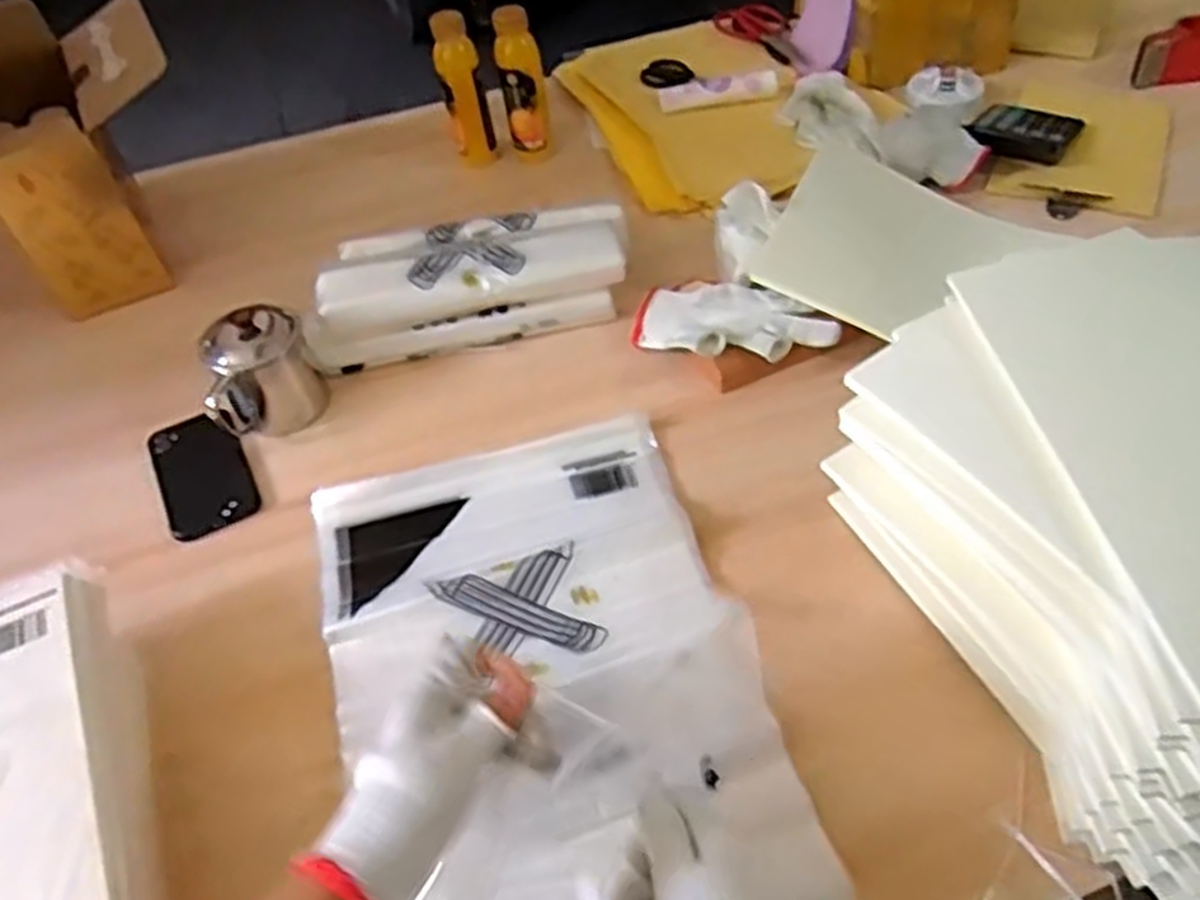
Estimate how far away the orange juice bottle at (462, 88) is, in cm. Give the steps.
Edges: (442, 10), (482, 166)
Actual size ≈ 19.7 cm
Size in the image = √((482 - 442)² + (166 - 10)²) = 161 px
Focal length ≈ 910 px
Distance = focal length × actual size / size in the image = 910 × 19.7 / 161 = 111.3 cm
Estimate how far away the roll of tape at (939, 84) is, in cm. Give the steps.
Edges: (902, 88), (985, 88)
Actual size ≈ 10.6 cm
Size in the image = 985 - 902 = 83 px
Distance = focal length × actual size / size in the image = 910 × 10.6 / 83 = 116.2 cm
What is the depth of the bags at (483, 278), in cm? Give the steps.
Edges: (302, 322), (627, 259)
Actual size ≈ 34.0 cm
Size in the image = √((627 - 302)² + (322 - 259)²) = 331 px
Distance = focal length × actual size / size in the image = 910 × 34.0 / 331 = 93.5 cm
